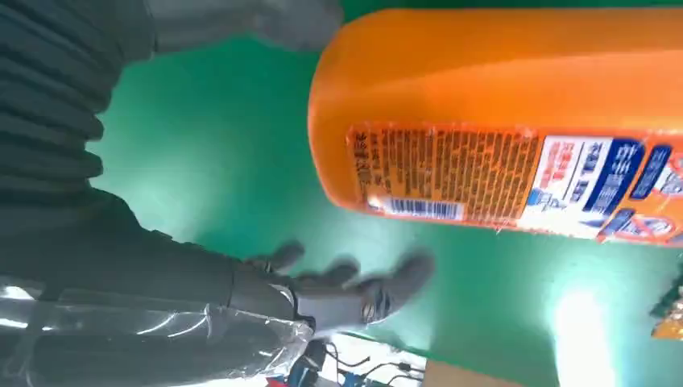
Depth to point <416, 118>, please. roughly 119 mm
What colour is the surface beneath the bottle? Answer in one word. Green
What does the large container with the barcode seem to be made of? It seems to be made of plastic.
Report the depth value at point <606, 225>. roughly 122 mm
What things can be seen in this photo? A large bottle with a printed label, dark gripper parts, a green surface, some cables and part of a shiny item at the right edge.
